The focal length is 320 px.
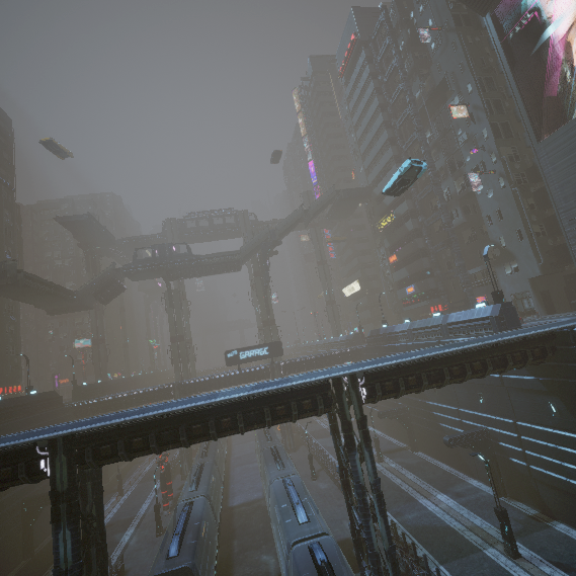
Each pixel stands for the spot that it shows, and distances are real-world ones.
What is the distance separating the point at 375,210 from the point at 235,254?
90.6 ft

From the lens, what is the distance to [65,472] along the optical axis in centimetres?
1428

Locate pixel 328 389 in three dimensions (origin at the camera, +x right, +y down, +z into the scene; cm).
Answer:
(203, 507, 1633)

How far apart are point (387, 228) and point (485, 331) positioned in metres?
32.7

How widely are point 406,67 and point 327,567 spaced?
191ft

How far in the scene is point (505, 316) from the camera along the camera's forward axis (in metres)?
23.9

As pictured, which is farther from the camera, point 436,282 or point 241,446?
point 241,446

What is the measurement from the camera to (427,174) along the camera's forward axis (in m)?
46.7

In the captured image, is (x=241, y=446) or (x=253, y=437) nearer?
(x=241, y=446)

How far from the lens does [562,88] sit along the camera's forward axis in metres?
39.0

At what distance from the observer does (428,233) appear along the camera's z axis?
46097 mm

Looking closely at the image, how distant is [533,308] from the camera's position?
34.3 metres

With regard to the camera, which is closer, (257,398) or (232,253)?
(257,398)

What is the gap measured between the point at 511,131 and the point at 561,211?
1342 cm

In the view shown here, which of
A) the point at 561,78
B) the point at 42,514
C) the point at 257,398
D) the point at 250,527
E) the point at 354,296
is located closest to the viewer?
the point at 257,398

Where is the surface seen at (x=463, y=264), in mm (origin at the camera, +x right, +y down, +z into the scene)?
(21857, -2928, 40658)

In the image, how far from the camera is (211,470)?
101 feet

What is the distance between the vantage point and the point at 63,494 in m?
14.3

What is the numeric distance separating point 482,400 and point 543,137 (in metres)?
24.7

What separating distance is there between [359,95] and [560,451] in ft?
188

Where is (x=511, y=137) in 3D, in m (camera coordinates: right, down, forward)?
(24.82, -16.75, 36.07)

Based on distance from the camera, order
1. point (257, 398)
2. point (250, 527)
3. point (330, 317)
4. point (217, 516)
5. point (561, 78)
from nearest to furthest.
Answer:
point (257, 398) → point (217, 516) → point (250, 527) → point (561, 78) → point (330, 317)

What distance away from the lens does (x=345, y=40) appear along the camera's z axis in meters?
58.1
